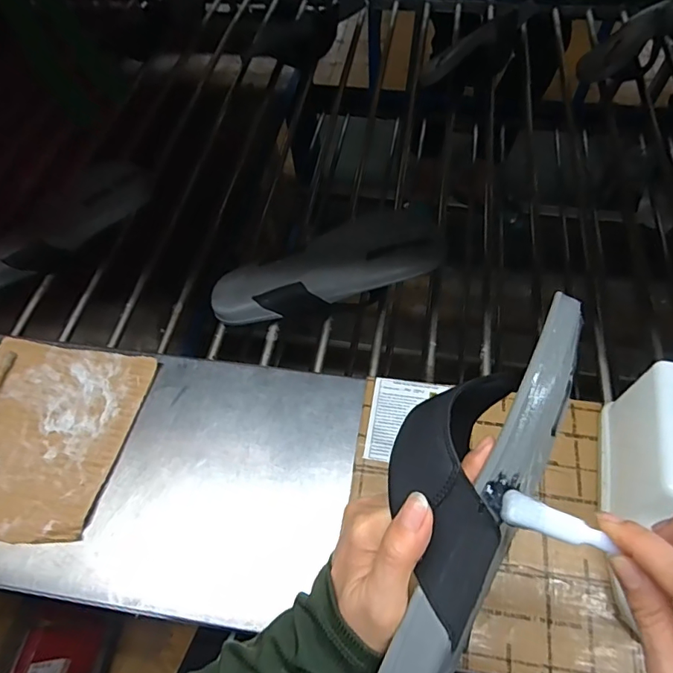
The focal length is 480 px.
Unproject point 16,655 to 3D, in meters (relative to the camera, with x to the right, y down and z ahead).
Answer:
(-0.518, 0.518, 0.794)

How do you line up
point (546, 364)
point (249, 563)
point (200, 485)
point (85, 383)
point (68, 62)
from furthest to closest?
1. point (68, 62)
2. point (85, 383)
3. point (200, 485)
4. point (249, 563)
5. point (546, 364)

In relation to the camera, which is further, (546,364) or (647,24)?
(647,24)

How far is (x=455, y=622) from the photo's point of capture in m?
0.222

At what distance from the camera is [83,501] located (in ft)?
1.441

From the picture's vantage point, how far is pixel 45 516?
434 mm

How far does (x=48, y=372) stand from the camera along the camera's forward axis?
510 millimetres

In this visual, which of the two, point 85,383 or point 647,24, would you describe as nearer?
point 85,383

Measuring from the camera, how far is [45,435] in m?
0.473

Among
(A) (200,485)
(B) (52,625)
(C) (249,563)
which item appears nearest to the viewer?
(C) (249,563)

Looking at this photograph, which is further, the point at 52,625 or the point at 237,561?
the point at 52,625

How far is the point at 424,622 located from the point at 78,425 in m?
0.394

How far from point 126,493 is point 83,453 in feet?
0.199

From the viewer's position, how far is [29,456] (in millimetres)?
463

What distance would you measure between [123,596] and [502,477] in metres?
0.338

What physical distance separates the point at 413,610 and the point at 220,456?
277 millimetres

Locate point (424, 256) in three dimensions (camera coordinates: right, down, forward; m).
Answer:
(0.096, -0.087, 0.515)

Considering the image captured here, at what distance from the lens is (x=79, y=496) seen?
442mm

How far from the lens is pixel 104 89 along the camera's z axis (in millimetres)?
892

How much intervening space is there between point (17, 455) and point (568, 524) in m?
0.478

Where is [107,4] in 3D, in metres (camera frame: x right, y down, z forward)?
(-0.388, -0.564, 0.834)

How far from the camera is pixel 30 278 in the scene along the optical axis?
2.130 feet

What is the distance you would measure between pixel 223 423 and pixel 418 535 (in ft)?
0.970
